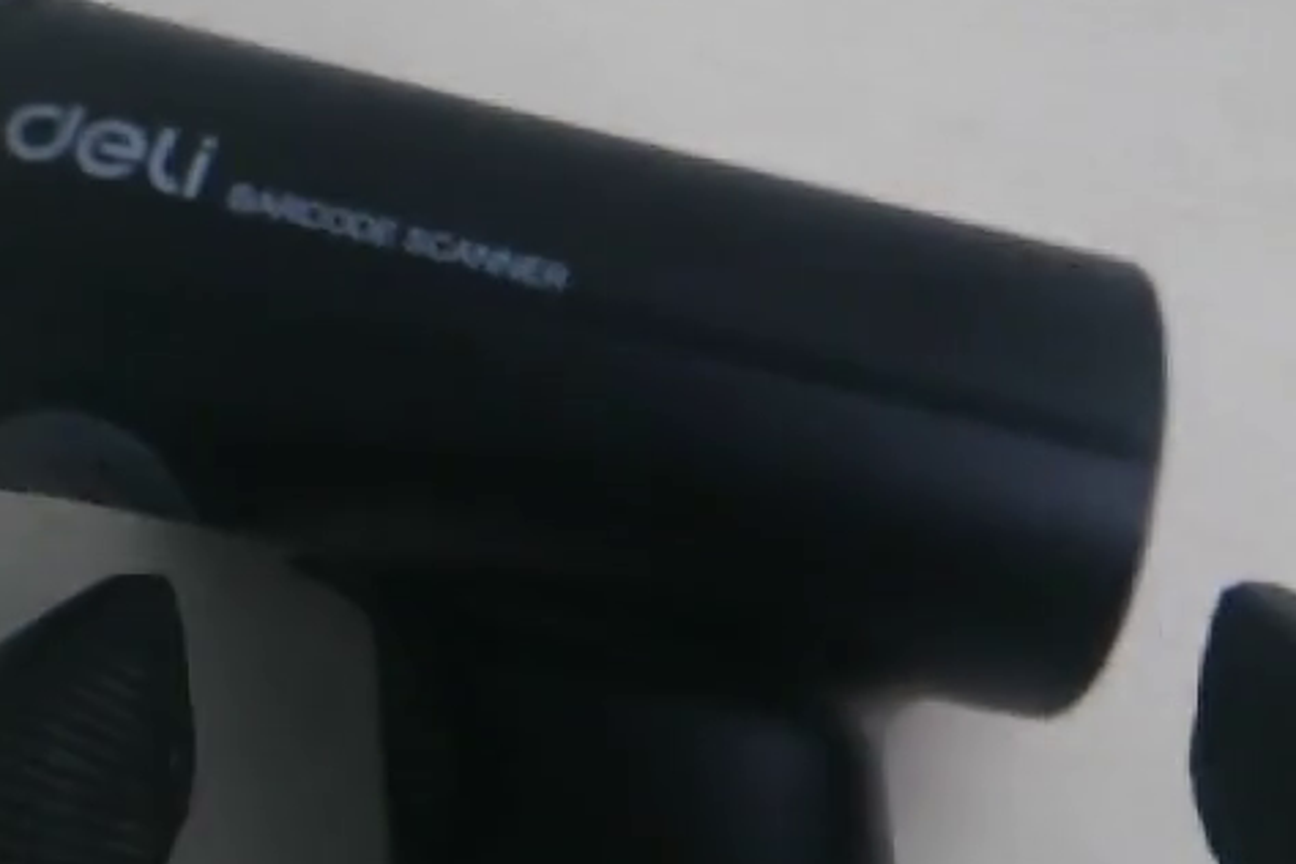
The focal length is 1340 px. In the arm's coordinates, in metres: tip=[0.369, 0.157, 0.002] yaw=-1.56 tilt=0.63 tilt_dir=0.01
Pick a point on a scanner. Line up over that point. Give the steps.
Scanner: at (507, 359)
Going straight down, the gripper lands at: (684, 659)
Error right in the image ≈ -0.014 m
Error up in the image ≈ 0.019 m
Image right, in the arm's axes = (cos(yaw), sin(yaw)) = (cos(-1.56), sin(-1.56)) = (0.011, -1.000)
Image up, in the arm's axes = (-sin(yaw), cos(yaw)) = (1.000, 0.011)
Move = error right × image right + error up × image up = -0.014 × (0.011, -1.000) + 0.019 × (1.000, 0.011) = (0.019, 0.014) m
Target = tip + move = (0.369, 0.157) + (0.019, 0.014) = (0.388, 0.171) m
Distance to move = √(0.019² + 0.014²) = 0.024 m
Already lined up (within 0.02 m)? 0.024 ≥ 0.02, so no
